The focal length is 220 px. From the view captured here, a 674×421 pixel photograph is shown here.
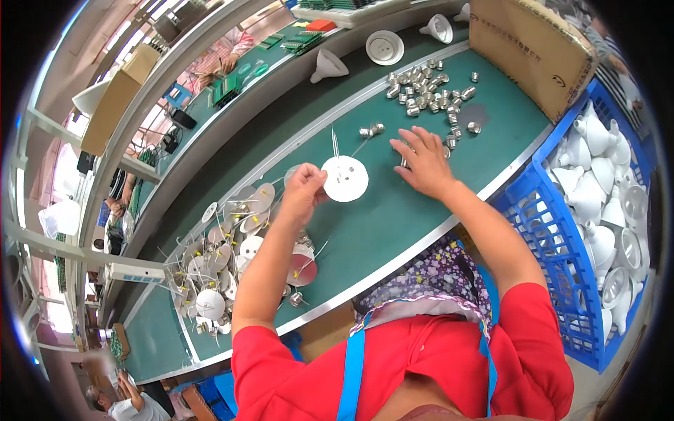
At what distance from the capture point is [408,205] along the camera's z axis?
0.44 meters

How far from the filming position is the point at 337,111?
52.4 cm

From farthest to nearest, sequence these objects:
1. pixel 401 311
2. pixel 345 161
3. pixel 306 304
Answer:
1. pixel 306 304
2. pixel 345 161
3. pixel 401 311

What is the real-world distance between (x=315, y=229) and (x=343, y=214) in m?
0.07

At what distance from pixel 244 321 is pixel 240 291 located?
1.89 inches

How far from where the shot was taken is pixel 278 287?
1.081 ft

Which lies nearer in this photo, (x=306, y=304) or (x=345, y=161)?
(x=345, y=161)

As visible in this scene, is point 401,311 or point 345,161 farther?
point 345,161

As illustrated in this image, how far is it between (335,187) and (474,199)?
23.8cm

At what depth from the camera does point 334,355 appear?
216mm

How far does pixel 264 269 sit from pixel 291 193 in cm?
12.7

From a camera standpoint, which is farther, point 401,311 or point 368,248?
point 368,248

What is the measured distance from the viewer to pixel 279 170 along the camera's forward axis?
0.54 meters

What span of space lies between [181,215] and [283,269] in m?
0.74

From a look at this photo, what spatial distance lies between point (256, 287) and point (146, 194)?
118.7 cm

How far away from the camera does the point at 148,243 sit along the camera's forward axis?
0.73 metres

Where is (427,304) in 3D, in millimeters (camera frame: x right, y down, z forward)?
(135, 125, 282)

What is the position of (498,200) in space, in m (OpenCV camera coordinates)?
(0.452, -0.055, 0.477)

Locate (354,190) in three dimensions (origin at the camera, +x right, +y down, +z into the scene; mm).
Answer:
(30, -49, 351)

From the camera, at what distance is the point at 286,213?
32.9 centimetres

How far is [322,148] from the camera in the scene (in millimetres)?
529

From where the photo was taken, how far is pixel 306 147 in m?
0.53

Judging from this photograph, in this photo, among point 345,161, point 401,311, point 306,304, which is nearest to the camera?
point 401,311
